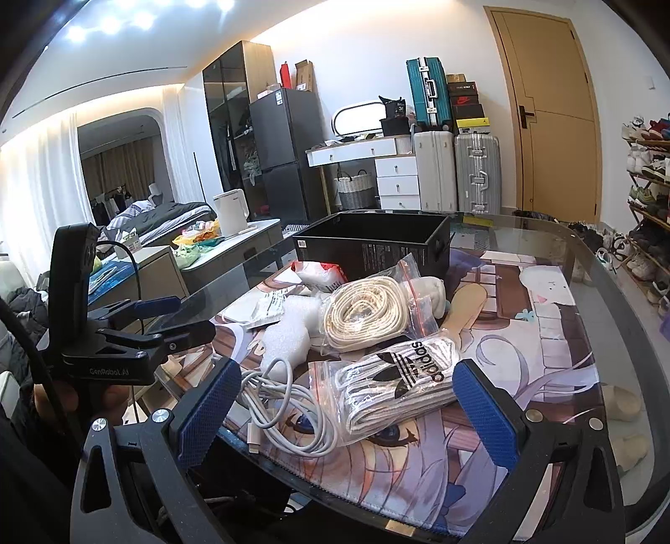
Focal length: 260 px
Which is nearest the camera out of point (276, 204) and point (524, 426)?
Point (524, 426).
Point (523, 340) closer than point (481, 116)?
Yes.
More than 10 ft between the camera and point (505, 206)?
No.
Given point (490, 184) and point (313, 388), return the one closer to the camera.
Point (313, 388).
